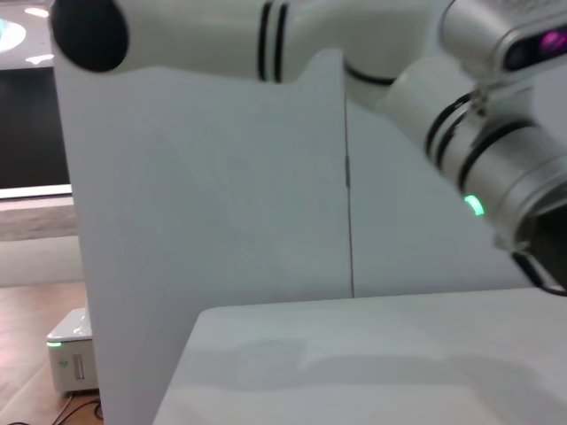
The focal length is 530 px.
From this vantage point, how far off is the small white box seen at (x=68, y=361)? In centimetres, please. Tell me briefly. Depth: 197.4 cm.
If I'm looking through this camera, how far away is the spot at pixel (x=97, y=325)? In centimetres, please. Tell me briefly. About 78.0 cm from the camera.
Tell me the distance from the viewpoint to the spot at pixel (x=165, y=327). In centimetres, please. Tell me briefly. Estimated at 77.9 cm.
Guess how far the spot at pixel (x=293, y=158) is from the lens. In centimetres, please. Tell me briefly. It's 73.3 cm away.
